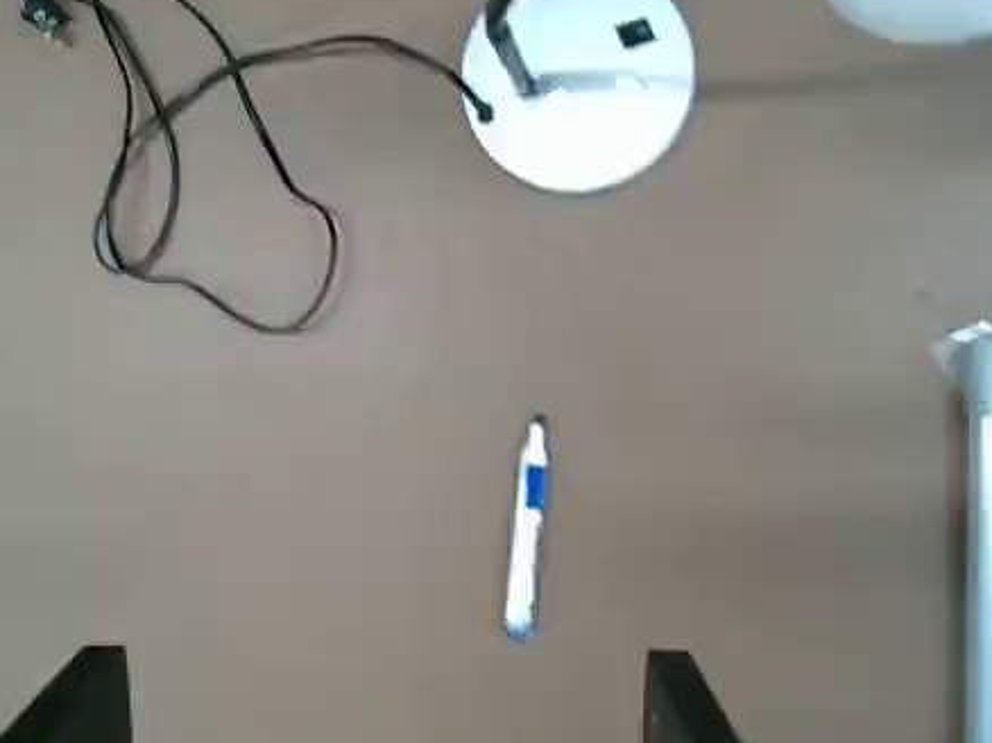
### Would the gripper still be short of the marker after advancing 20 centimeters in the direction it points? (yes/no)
yes

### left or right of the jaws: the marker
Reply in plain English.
From the hand's current position, the marker is to the right.

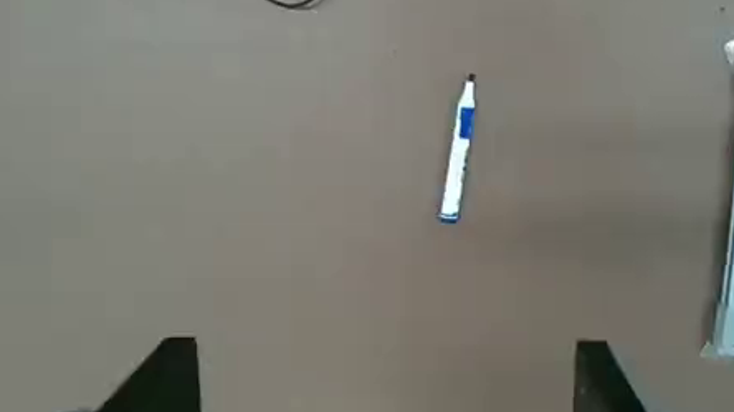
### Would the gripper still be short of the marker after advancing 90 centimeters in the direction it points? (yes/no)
no

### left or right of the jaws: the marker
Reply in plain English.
From the hand's current position, the marker is to the right.

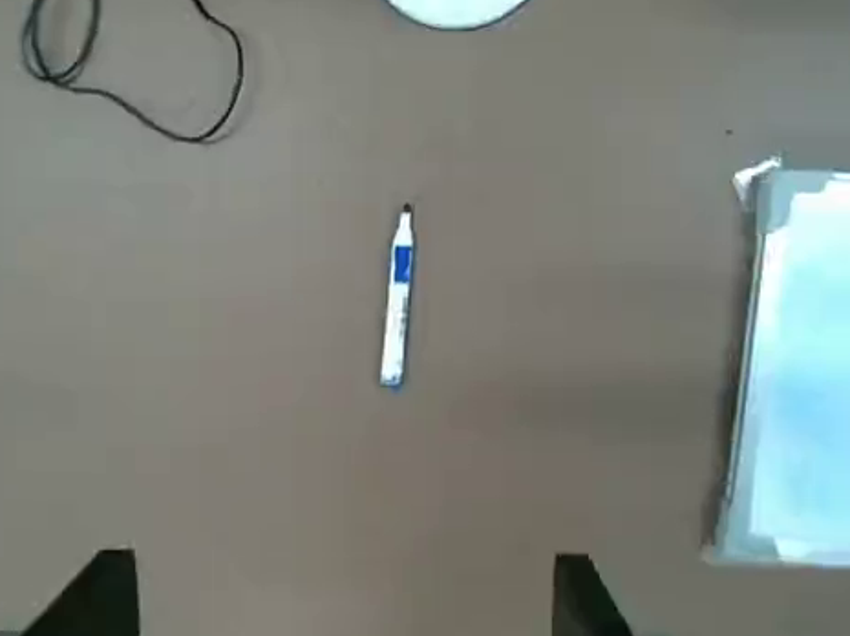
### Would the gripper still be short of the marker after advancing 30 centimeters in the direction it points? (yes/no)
yes

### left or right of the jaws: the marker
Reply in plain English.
From the hand's current position, the marker is to the right.

